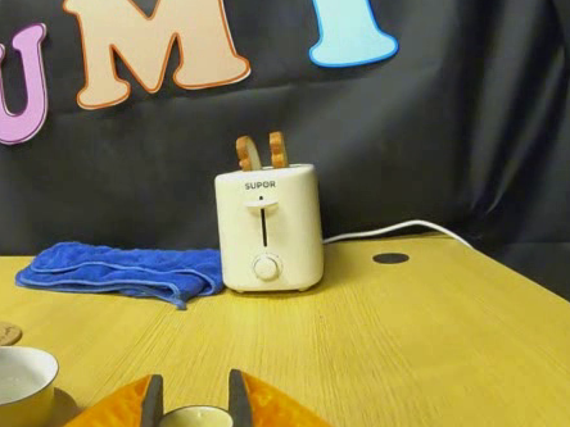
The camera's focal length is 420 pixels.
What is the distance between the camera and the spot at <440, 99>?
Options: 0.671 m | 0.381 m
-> 0.671 m
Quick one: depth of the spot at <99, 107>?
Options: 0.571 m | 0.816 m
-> 0.816 m
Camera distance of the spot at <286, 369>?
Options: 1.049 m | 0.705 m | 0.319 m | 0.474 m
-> 0.319 m
